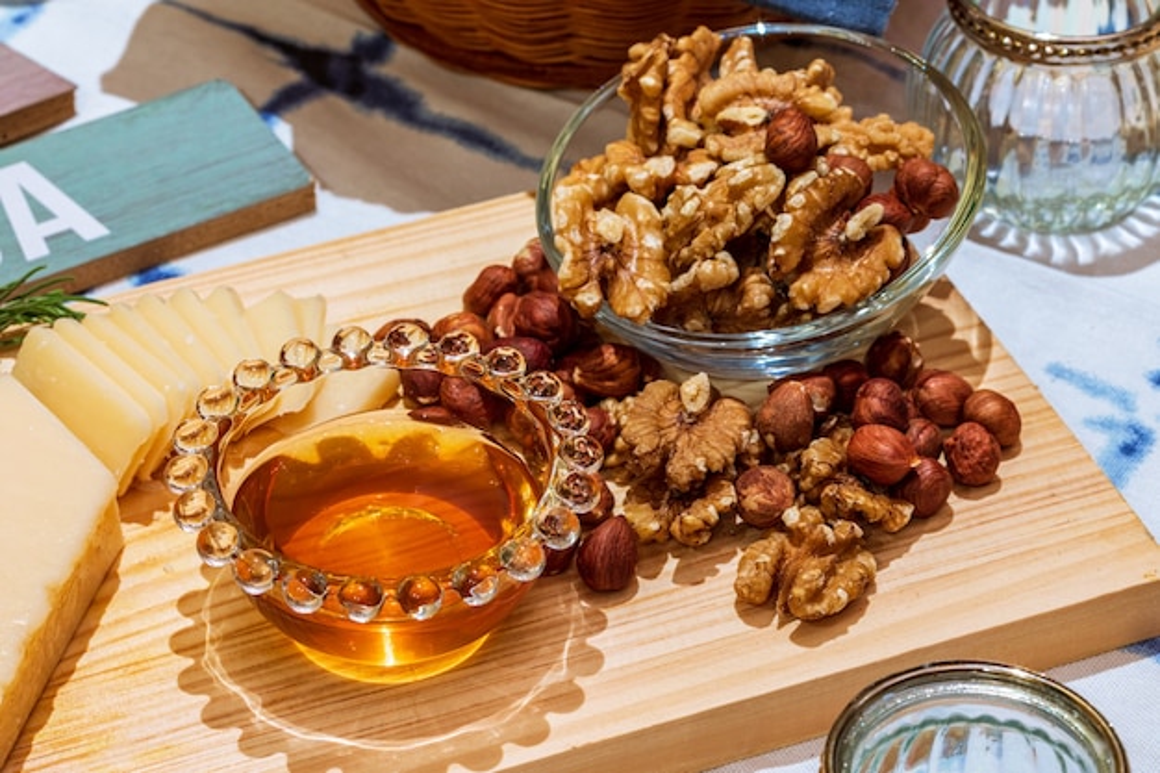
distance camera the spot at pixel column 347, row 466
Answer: 65.3 cm
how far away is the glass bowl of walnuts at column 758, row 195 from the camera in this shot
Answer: 66.4 cm
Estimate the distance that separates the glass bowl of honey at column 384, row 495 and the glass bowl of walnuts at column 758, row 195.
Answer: 12.2 cm
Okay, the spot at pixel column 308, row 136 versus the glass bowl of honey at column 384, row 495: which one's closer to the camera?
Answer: the glass bowl of honey at column 384, row 495
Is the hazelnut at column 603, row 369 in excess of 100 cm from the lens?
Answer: nope
